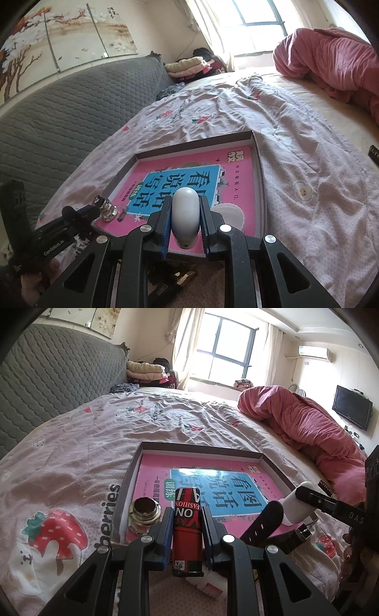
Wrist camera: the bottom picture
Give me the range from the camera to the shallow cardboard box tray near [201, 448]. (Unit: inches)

Estimated at 12.4 in.

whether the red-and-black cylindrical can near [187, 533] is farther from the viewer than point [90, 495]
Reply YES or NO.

NO.

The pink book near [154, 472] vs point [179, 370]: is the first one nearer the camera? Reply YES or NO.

YES.

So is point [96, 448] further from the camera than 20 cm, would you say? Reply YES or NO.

YES.

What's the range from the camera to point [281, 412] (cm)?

It's 68.3 cm away.

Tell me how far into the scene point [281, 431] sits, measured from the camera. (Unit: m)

The depth is 0.721 m.

